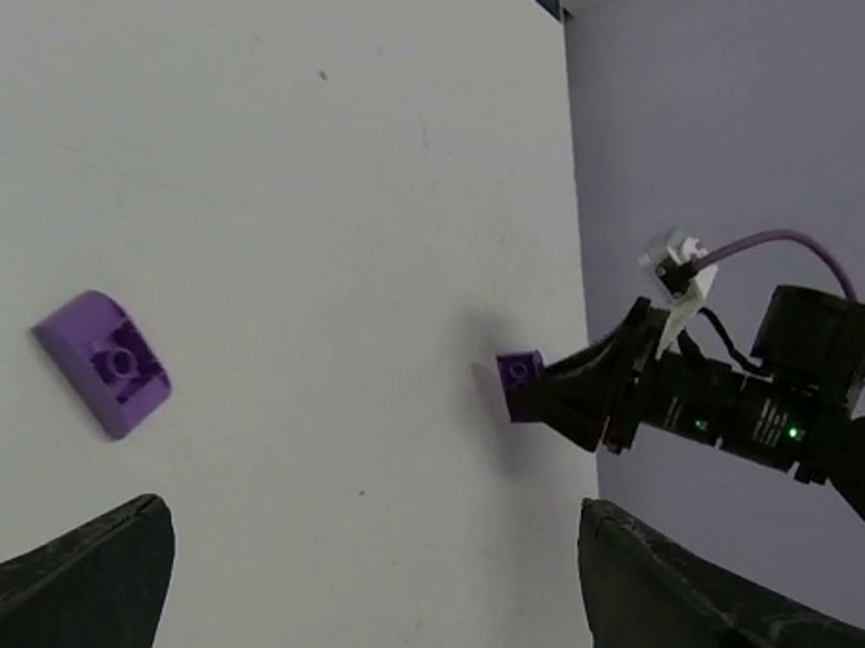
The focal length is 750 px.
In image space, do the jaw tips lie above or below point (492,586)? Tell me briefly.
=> In the image, the jaw tips are above point (492,586).
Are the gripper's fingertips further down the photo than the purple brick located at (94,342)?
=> Yes.
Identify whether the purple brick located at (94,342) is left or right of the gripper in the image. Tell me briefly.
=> Left!
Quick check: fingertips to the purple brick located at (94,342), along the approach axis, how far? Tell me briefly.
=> 154mm ahead.
